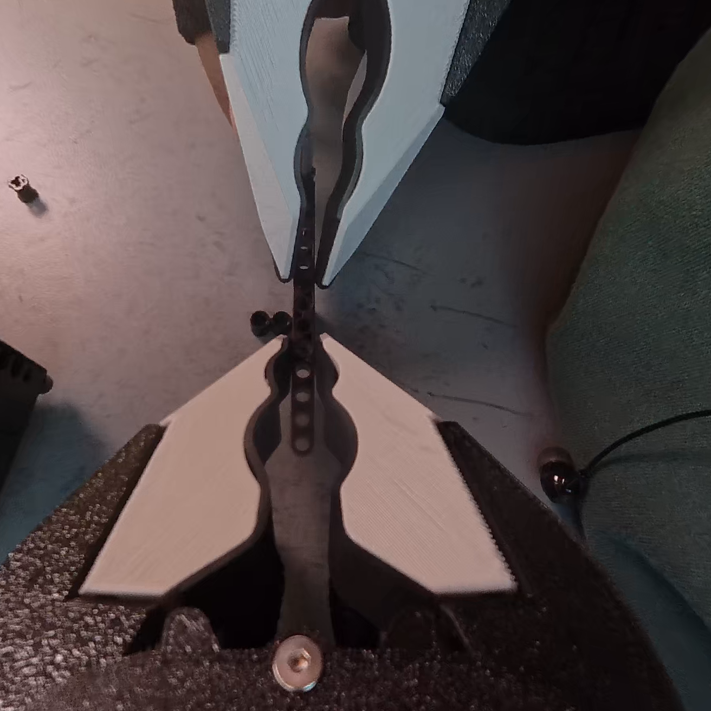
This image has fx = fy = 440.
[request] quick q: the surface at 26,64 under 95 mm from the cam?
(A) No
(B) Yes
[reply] (A) No
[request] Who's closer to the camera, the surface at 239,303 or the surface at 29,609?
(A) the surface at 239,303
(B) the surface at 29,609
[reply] (B) the surface at 29,609
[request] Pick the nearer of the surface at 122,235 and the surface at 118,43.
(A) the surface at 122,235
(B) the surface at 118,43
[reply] (A) the surface at 122,235
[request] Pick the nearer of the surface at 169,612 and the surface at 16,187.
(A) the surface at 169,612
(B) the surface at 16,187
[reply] (A) the surface at 169,612
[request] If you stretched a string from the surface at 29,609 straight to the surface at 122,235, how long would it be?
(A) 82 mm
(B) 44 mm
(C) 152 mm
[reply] (C) 152 mm
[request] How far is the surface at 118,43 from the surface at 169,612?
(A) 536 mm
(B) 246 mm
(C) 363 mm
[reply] (B) 246 mm
